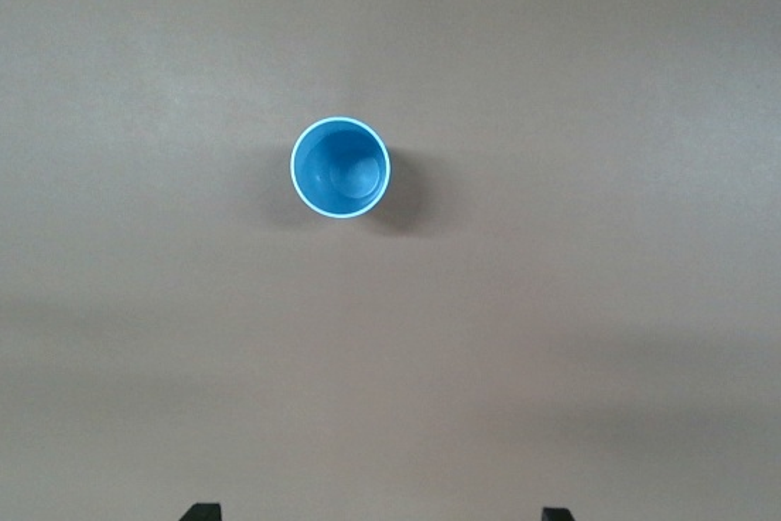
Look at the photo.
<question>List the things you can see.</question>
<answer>A blue cup and two dark gripper tips.</answer>
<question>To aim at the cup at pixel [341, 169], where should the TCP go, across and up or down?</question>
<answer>left by 65 mm / up by 163 mm</answer>
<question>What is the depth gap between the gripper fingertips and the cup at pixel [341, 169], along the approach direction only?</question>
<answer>approximately 396 mm</answer>
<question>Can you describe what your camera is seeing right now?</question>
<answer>I'm looking down at a plain grey-brown surface with a single blue cup standing on it, its open top facing me. The cup looks empty and casts soft shadows to either side. Two dark tips, probably the ends of my gripper, show at the bottom edge of the view.</answer>
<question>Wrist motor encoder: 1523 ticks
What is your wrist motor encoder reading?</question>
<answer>1523 ticks</answer>
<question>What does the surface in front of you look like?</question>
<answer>It is a plain, smooth, grey-brown surface.</answer>
